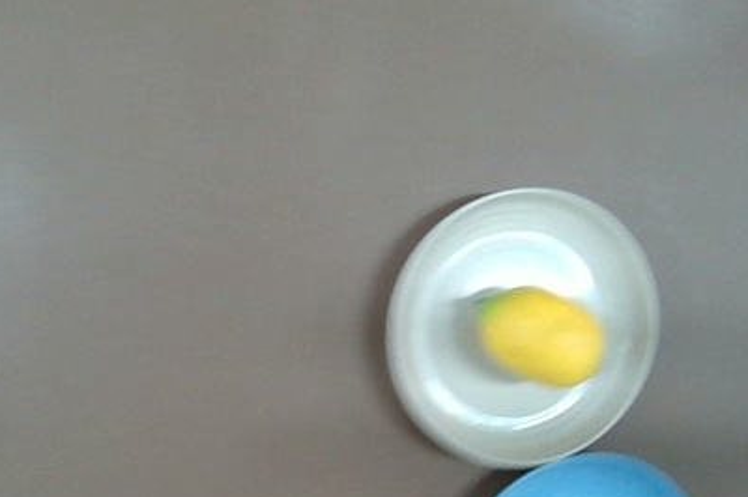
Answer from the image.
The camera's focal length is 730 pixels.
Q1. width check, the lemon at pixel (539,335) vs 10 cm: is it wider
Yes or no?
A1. no

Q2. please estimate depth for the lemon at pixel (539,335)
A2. The lemon at pixel (539,335) lies at roughly 470 mm from the camera.

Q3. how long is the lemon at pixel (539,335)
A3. The object referred to as the lemon at pixel (539,335) is roughly 85 mm long.

